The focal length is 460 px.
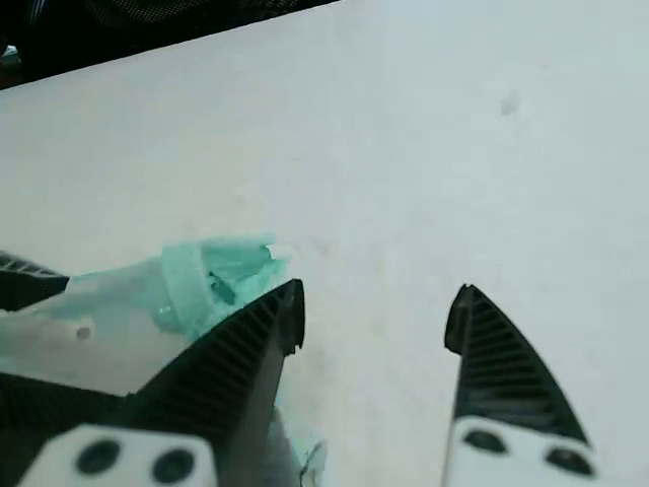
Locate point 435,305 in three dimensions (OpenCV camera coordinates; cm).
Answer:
(5.4, 3.4, 24.7)

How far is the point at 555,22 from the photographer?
39.5 cm

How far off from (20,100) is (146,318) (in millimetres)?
317

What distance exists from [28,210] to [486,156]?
0.334m

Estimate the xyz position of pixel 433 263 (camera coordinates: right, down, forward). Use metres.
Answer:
(0.056, 0.011, 0.263)

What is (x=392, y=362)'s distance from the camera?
23.1 centimetres

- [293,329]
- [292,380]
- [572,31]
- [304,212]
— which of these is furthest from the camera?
[572,31]

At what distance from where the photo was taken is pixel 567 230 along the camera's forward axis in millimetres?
264

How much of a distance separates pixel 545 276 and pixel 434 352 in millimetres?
75

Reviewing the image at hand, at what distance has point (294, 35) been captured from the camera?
44.4cm

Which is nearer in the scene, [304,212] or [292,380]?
[292,380]

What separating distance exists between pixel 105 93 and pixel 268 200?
0.749ft

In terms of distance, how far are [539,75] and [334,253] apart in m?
0.221

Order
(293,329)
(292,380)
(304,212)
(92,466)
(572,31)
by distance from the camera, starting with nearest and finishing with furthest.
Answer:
(92,466), (293,329), (292,380), (304,212), (572,31)

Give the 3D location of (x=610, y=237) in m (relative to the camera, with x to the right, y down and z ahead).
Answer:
(0.154, -0.003, 0.256)

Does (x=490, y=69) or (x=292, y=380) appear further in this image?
(x=490, y=69)

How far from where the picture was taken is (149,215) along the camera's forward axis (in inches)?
12.65

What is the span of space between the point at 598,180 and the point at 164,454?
292 millimetres

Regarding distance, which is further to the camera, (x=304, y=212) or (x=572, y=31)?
(x=572, y=31)

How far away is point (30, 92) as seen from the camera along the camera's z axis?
0.449 metres

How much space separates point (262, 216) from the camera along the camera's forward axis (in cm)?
30.5

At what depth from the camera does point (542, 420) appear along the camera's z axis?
0.079 meters

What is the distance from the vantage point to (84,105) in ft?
1.377
